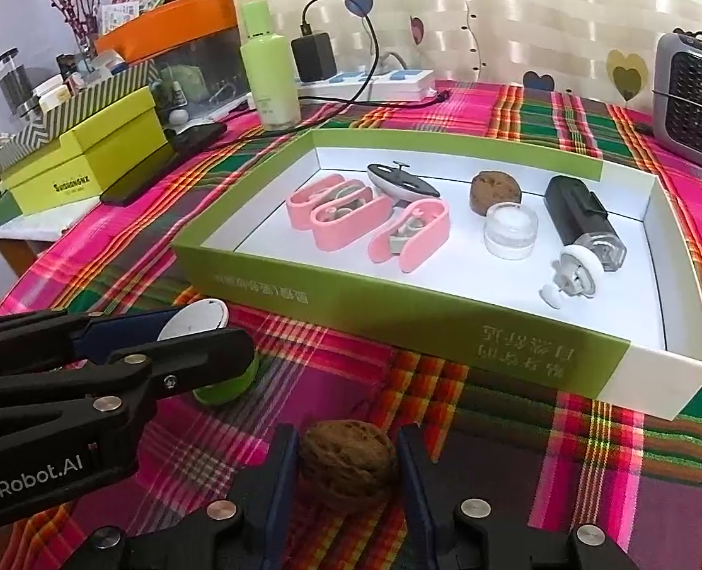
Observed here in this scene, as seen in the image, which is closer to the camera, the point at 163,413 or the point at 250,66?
the point at 163,413

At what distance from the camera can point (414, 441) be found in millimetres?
101

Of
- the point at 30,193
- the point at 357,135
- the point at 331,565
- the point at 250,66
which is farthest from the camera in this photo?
the point at 30,193

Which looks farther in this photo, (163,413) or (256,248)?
(256,248)

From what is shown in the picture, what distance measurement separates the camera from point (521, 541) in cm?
5.9

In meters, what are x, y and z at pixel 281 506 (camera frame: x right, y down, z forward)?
(-0.016, 0.051, 0.079)

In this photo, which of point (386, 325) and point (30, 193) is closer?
point (386, 325)

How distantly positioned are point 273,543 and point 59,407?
0.186 ft

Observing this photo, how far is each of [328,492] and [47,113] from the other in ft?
1.613

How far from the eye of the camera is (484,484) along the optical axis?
0.108m

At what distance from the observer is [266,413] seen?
14.3 cm

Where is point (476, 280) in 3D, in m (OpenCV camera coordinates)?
(0.059, -0.003, 0.177)

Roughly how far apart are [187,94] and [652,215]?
0.641 m

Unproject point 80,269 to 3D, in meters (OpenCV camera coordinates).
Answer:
(-0.224, -0.021, 0.268)

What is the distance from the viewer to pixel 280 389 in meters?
0.150

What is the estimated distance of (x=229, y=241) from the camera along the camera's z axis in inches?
8.64

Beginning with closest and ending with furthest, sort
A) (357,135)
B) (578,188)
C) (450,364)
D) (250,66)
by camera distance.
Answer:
(450,364)
(578,188)
(357,135)
(250,66)

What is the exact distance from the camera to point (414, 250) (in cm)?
18.4

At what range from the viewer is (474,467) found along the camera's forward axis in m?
0.114

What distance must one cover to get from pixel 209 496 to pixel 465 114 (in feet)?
1.278

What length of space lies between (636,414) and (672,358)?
0.035m

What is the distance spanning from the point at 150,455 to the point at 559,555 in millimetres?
150

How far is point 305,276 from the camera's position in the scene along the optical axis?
14.9 centimetres
